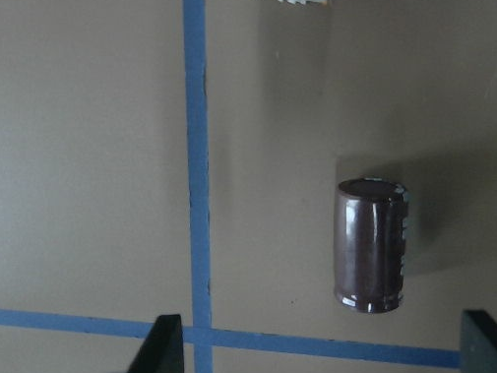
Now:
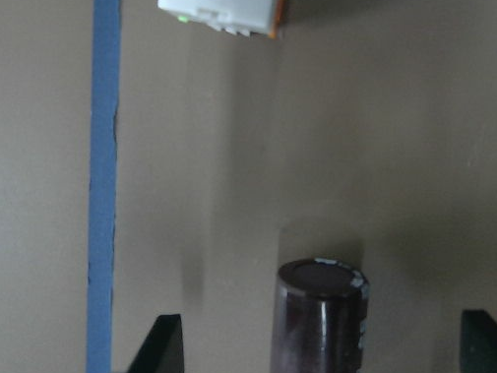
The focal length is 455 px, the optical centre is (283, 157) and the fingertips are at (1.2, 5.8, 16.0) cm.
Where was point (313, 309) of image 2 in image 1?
[367, 209]
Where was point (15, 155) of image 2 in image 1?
[128, 110]
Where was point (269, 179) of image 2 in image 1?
[326, 117]
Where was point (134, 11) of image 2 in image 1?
out of view
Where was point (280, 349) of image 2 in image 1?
[342, 241]
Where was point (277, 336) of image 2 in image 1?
[338, 231]
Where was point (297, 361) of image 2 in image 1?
[356, 249]
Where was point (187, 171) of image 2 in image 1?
[261, 115]
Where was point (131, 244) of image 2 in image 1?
[221, 175]
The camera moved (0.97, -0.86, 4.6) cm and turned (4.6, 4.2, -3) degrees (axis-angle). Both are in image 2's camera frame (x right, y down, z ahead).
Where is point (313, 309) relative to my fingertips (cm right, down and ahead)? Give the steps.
Match in image 1: (367, 209)
Lens distortion: small
Without the rotation = (367, 209) rotated by (-4.6, -4.2, 3) degrees = (330, 249)
Parallax in y = 249 − 309 = -60 px
Pixels from centre = 249 − 157 = 92 px
Depth = (focal length × move down − pixels from centre × move ahead) ÷ parallax = (455 × (-0.86) − 92 × 4.6) ÷ (-60) = (-391.3 − 423.2) ÷ (-60) = -814.5 ÷ (-60) = 13.6 cm
Right of the camera = (x − centre x) × depth ÷ focal length = (313 − 283) × 13.6 ÷ 455 = 0.9 cm
Down from the camera = (y − centre y) × depth ÷ focal length = (309 − 157) × 13.6 ÷ 455 = 4.5 cm
Offset = (right, down, depth) − fingertips = (0.9, 4.5, 13.6) − (1.2, 5.8, 16.0) = (-0.3, -1.3, -2.4) cm
Between the fingers? maybe
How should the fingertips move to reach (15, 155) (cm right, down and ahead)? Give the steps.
Match in image 1: (128, 110)
Lens distortion: small
Without the rotation = (128, 110) rotated by (-4.6, -4.2, 3) degrees = (93, 137)
Parallax in x = 93 − 15 = 78 px
Pixels from centre = 93 − 283 = -190 px
Depth = (focal length × move right − pixels from centre × move ahead) ÷ parallax = (455 × 0.97 − (-190) × 4.6) ÷ 78 = (441.35 − (-874)) ÷ 78 = 1315.35 ÷ 78 = 16.9 cm
Right of the camera = (x − centre x) × depth ÷ focal length = (15 − 283) × 16.9 ÷ 455 = -10.0 cm
Down from the camera = (y − centre y) × depth ÷ focal length = (155 − 157) × 16.9 ÷ 455 = -0.1 cm
Offset = (right, down, depth) − fingertips = (-10.0, -0.1, 16.9) − (1.2, 5.8, 16.0) = (-11.2, -5.9, 0.9) cm
Between the fingers? no
